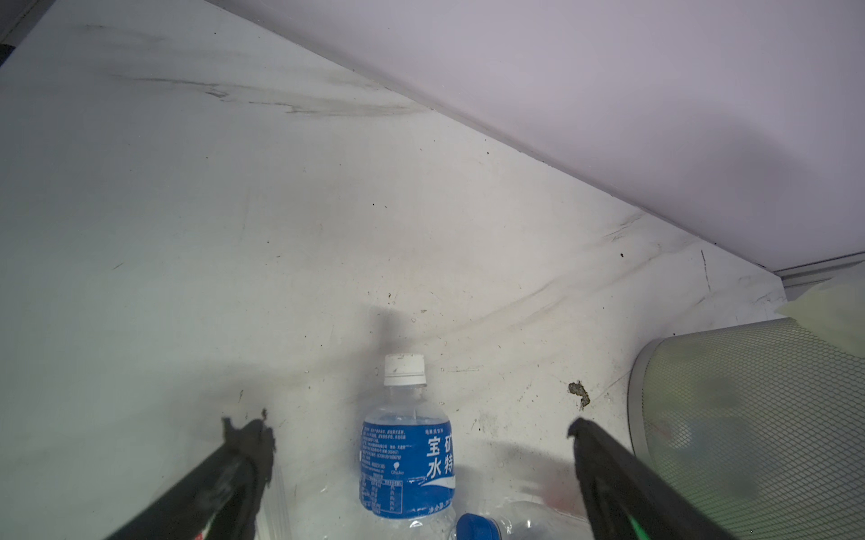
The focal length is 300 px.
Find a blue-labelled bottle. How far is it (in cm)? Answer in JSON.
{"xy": [405, 458], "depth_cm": 18.5}
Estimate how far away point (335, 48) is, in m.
0.336
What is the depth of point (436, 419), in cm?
20.4
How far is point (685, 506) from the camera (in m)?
0.063
